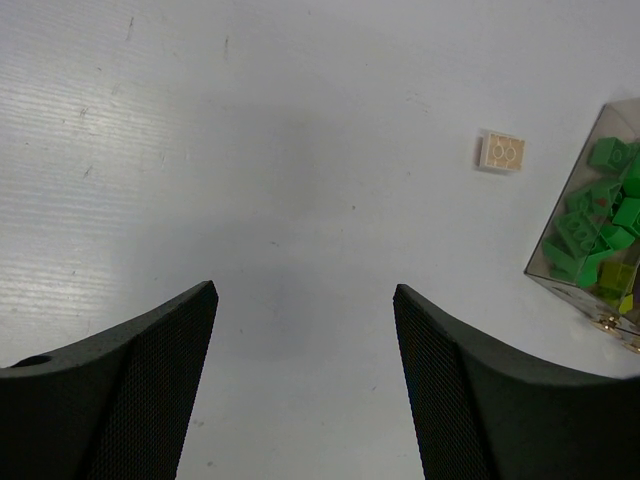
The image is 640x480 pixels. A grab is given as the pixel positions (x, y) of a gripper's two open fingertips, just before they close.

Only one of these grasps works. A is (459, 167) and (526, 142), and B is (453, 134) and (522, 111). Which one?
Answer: A

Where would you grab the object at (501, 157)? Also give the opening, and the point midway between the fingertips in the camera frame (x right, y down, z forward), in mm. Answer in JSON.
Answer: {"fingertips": [[490, 180], [497, 126]], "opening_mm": 53, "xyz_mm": [174, -88, 384]}

